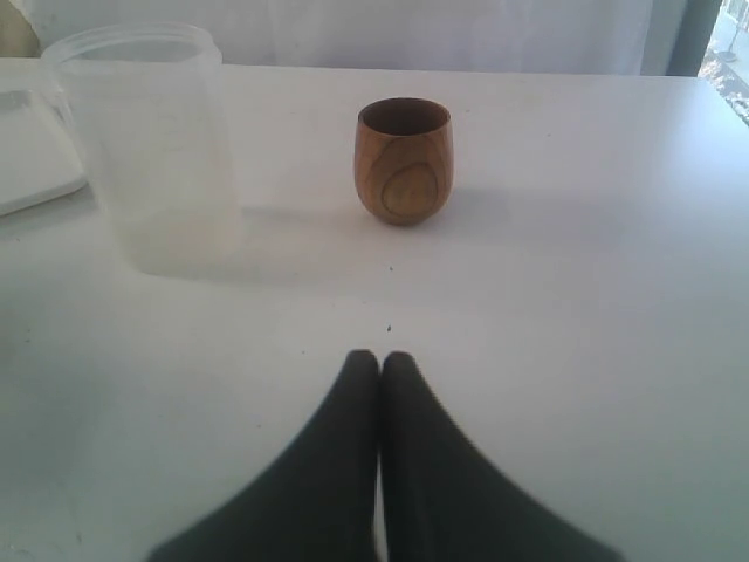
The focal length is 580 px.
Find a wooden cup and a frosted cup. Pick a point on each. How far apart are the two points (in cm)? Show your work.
Wooden cup: at (389, 180), depth ≈ 43.3 cm
Frosted cup: at (136, 88), depth ≈ 32.6 cm
Offset in the image plane ≈ 15.0 cm
Depth offset = 43.3 − 32.6 = 10.7 cm
Straight-line distance = √(offset in the image plane² + depth offset²) = √(15.0² + 10.7²) = 18.4 cm
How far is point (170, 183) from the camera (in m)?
0.38
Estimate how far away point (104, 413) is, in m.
0.33
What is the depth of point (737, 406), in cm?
31.9
